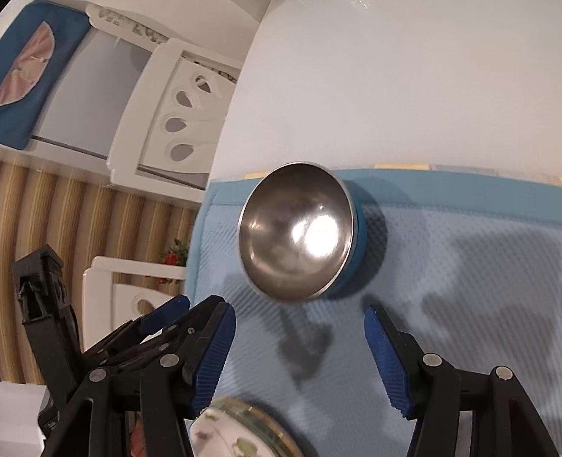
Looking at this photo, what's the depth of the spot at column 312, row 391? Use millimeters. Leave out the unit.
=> 222
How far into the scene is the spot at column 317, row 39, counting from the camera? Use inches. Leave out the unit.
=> 12.8
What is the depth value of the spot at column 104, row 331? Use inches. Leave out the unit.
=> 14.9
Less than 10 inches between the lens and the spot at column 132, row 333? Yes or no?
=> Yes.
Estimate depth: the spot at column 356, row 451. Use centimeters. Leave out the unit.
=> 17.4
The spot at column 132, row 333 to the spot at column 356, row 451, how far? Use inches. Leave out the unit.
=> 9.3
